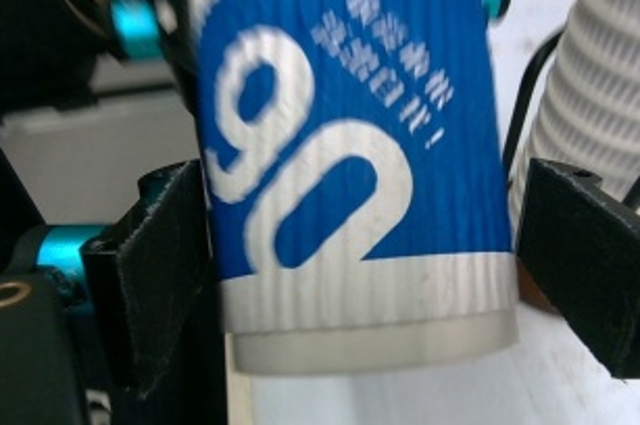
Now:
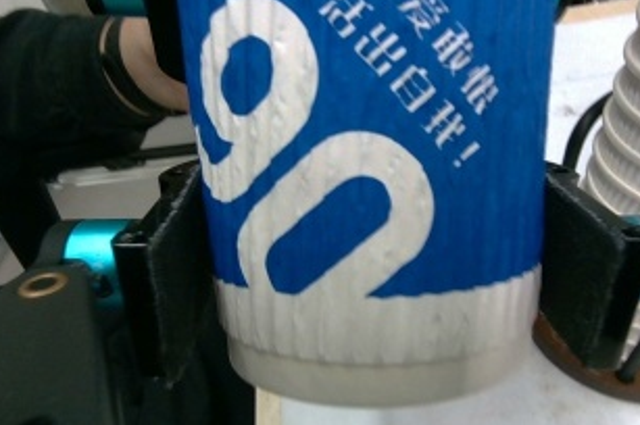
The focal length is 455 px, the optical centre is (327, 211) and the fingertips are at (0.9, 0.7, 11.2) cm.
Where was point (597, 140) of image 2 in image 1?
[550, 75]
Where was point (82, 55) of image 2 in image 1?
out of view
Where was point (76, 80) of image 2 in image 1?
[27, 1]
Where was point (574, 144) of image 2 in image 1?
[529, 78]
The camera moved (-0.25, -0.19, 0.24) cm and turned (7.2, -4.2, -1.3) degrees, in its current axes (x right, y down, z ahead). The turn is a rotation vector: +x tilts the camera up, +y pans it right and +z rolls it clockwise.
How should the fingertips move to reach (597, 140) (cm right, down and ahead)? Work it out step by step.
Match in image 1: (550, 75)
Lens distortion: small
With the camera's turn undone = (550, 75) rotated by (-7.2, 4.2, 1.3) degrees = (588, 137)
Disparity in x = 588 - 597 = -9 px, too small to triangulate
Estimated depth ≈ 19.7 cm
Right of the camera = (x - centre x) * depth / focal length = (597 - 327) * 19.7 / 455 = 11.7 cm
Down from the camera = (y - centre y) * depth / focal length = (140 - 211) * 19.7 / 455 = -3.1 cm
Offset = (right, down, depth) - fingertips = (11.7, -3.1, 19.7) - (0.9, 0.7, 11.2) = (10.8, -3.8, 8.5) cm
Between the fingers? no
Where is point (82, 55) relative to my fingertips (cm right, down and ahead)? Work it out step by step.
Match in image 1: out of view, so can't triangulate
Estimated depth ≈ 25.9 cm
Right of the camera ≈ -14.1 cm
Down from the camera ≈ -9.0 cm
Offset = (right, down, depth) - fingertips = (-14.1, -9.0, 25.9) - (0.9, 0.7, 11.2) = (-15.0, -9.7, 14.7) cm
Between the fingers? no
